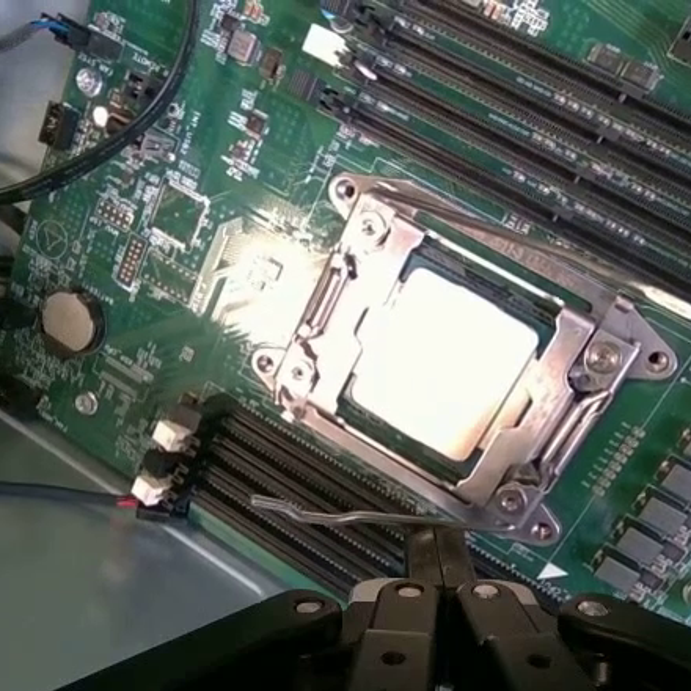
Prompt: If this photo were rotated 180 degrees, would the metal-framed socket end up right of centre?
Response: No.

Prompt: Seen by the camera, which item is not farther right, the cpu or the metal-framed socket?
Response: The cpu.

